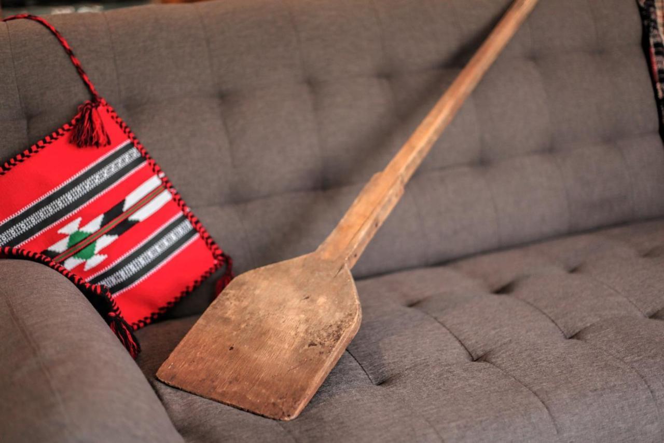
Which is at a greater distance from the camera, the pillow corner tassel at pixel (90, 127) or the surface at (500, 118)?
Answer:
the surface at (500, 118)
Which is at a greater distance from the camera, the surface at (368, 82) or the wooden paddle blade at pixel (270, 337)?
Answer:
the surface at (368, 82)
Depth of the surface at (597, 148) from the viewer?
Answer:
2.00 m
